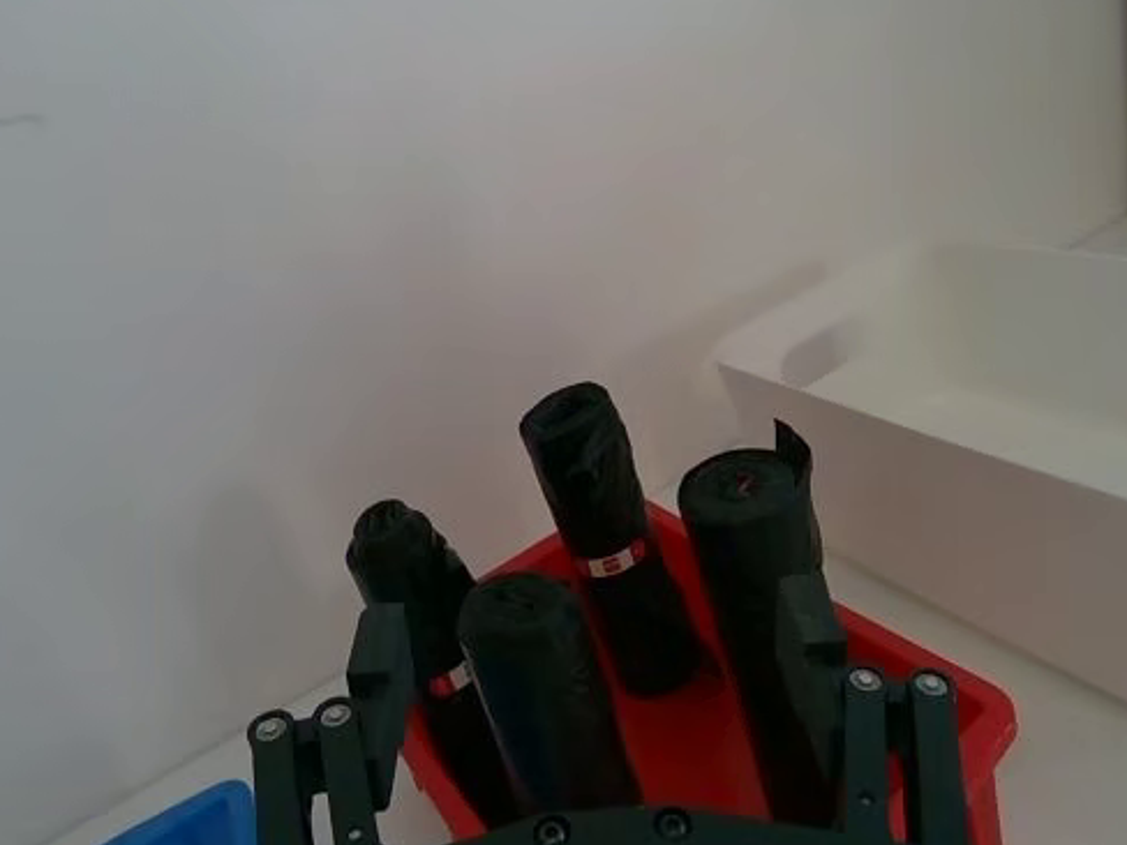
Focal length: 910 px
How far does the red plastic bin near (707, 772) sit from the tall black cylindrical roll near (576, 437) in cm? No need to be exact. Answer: 16cm.
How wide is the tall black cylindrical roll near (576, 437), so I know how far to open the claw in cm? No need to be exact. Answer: 4cm.
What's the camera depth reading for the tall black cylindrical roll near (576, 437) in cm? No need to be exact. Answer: 39cm.
